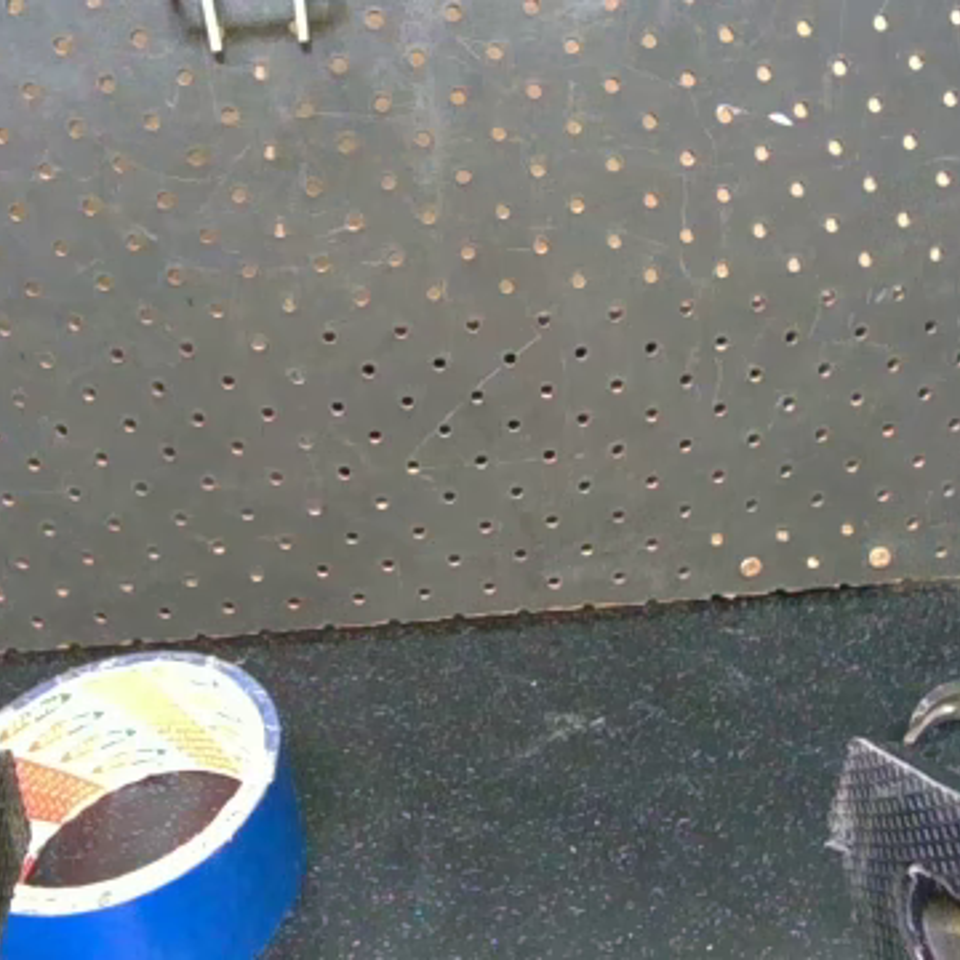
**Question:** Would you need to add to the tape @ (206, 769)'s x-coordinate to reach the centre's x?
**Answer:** yes

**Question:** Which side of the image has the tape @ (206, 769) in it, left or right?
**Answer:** left

